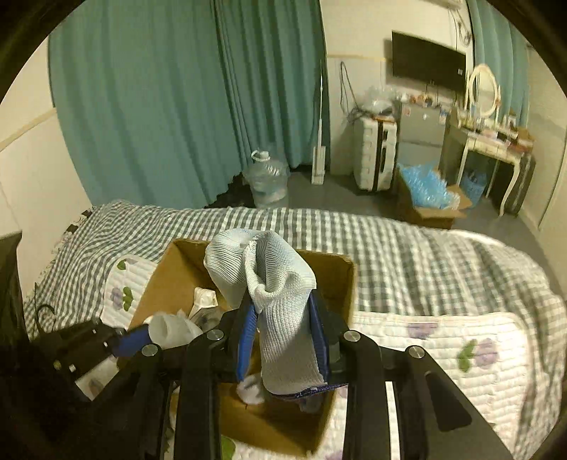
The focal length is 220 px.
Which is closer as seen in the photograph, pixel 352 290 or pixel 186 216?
pixel 352 290

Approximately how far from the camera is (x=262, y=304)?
109mm

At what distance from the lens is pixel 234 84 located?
5.192 ft

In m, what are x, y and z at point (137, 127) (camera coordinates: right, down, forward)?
(-0.768, -0.583, 0.857)

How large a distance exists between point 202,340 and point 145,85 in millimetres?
1353

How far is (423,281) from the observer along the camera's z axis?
0.29m

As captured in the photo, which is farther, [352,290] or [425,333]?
[425,333]

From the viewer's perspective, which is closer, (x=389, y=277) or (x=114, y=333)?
(x=114, y=333)

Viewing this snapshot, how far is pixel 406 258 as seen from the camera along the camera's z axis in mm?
333

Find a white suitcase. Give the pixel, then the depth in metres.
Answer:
(376, 156), 1.438 metres

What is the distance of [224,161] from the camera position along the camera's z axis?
1802 millimetres

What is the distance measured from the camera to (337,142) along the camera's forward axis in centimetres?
181.7

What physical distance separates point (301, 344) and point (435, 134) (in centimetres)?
178.7

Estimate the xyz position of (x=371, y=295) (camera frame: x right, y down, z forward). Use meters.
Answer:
(0.126, 0.083, 0.287)

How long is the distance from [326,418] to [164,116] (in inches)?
57.55

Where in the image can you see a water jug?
(268, 180)

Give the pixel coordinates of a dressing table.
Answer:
(493, 142)

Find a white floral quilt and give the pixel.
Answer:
(461,340)

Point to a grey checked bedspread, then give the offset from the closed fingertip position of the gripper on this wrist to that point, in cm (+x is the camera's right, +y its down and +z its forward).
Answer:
[390,241], offset (19.4, -3.0, 23.6)

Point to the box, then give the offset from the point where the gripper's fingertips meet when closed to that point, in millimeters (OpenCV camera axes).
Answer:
[333, 280], offset (54, 10, 102)

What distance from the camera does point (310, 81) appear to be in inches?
61.13

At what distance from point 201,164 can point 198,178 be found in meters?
0.11

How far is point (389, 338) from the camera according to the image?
235 millimetres
